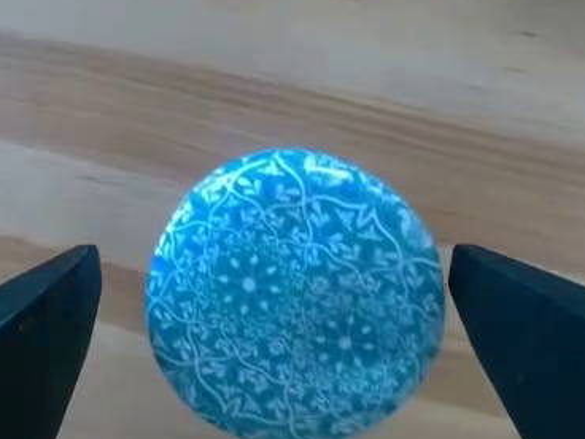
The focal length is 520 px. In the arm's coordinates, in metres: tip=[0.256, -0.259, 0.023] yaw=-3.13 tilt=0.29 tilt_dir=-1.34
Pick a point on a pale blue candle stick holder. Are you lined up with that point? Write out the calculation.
Pale blue candle stick holder: at (299, 293)
Where the gripper would land: (287, 262)
Offset right in the picture ≈ 0.003 m
Offset up in the picture ≈ -0.004 m
Picture right, in the arm's axes = (cos(yaw), sin(yaw)) = (cos(-3.13), sin(-3.13)) = (-1.000, -0.012)
Picture up, in the arm's axes = (-sin(yaw), cos(yaw)) = (0.012, -1.000)
Move = offset right × picture right + offset up × picture up = 0.003 × (-1.000, -0.012) + (-0.004) × (0.012, -1.000) = (-0.003, 0.004) m
Target = tip + move = (0.256, -0.259) + (-0.003, 0.004) = (0.253, -0.255) m
Distance to move = √((-0.003)² + 0.004²) = 0.005 m
Lined up (within 0.02 m)? 0.005 < 0.02, so yes
